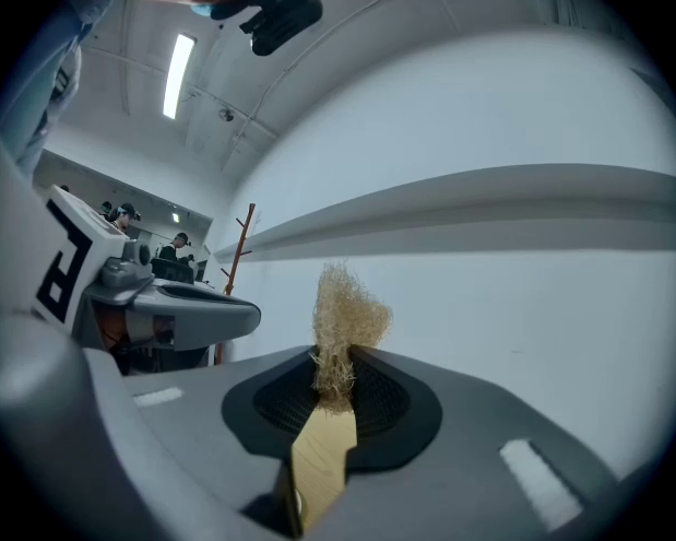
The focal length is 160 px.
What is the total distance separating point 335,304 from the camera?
0.108 m

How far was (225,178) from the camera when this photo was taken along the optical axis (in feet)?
8.345

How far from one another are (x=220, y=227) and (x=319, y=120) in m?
2.682

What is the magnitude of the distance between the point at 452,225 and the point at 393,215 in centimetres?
19.9

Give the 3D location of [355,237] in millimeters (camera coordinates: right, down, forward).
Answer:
(71, -132, 655)

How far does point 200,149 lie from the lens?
1972mm

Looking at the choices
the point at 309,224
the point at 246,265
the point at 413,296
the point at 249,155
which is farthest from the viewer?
the point at 249,155

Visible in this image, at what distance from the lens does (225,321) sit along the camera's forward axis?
107mm

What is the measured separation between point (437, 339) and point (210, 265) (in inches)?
135.25

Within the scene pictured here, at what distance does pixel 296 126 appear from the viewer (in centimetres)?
128.5

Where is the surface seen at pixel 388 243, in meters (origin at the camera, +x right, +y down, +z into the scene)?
(0.173, -0.093, 0.550)

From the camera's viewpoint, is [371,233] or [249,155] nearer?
[371,233]

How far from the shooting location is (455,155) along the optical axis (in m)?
0.305

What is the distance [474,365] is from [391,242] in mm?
433

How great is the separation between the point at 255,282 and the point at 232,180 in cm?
272.1

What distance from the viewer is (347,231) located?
691 millimetres

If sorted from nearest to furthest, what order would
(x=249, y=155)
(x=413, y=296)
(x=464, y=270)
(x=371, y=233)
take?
(x=464, y=270) → (x=413, y=296) → (x=371, y=233) → (x=249, y=155)

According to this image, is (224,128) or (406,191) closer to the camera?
(406,191)

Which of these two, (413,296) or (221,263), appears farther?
(221,263)

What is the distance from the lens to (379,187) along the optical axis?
1.470ft

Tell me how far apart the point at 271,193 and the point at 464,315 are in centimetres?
126.8

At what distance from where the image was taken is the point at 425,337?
40.7 centimetres

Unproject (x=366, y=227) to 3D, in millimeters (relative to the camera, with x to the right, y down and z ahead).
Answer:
(112, -167, 629)
